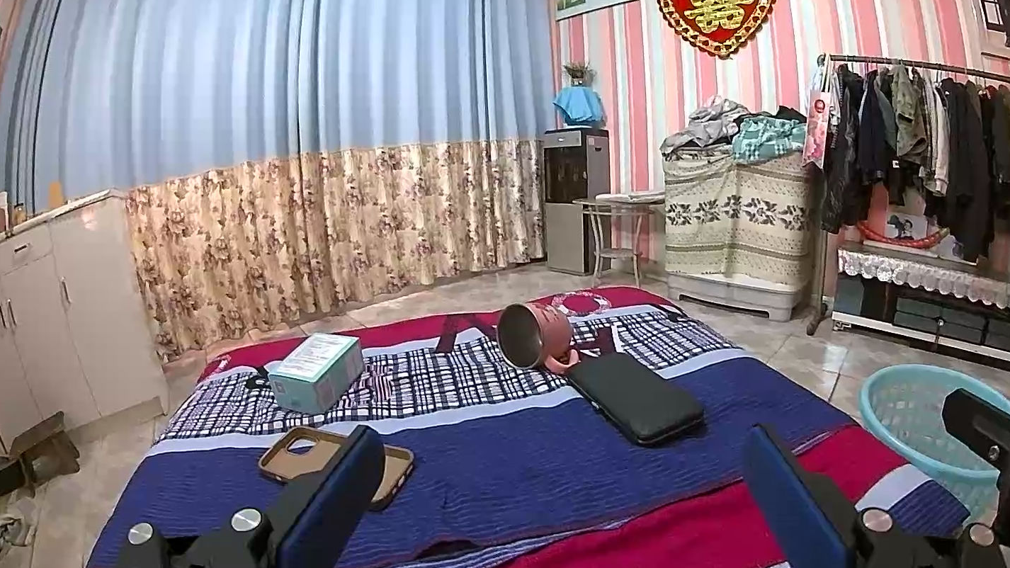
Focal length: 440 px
If you covered the half of the photo that doesn't show the part of the light-blue plastic basket located at (900, 398), which half would stay visible, left or right? right
If the camera had to face away from the light-blue plastic basket located at (900, 398), which way would it rotate, right or left? left
